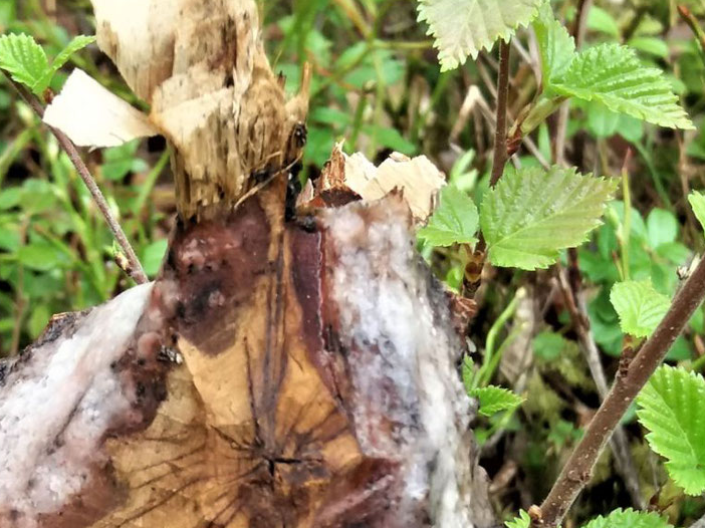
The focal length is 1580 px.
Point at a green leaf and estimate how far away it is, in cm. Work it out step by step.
Location: (621, 84)
Opposite edges: (566, 64), (687, 115)
Size in pixels = sqrt((687 - 566)**2 + (115 - 64)**2) = 131 px
Physical size ~ 3.4 cm
Distance from the camera = focal length * physical size / size in pixels = 1580 * 3.4 / 131 = 41.0 cm
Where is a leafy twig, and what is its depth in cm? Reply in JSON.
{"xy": [503, 83], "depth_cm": 41.8}
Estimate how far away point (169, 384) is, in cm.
35.8
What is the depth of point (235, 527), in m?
0.358
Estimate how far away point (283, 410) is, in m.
0.351
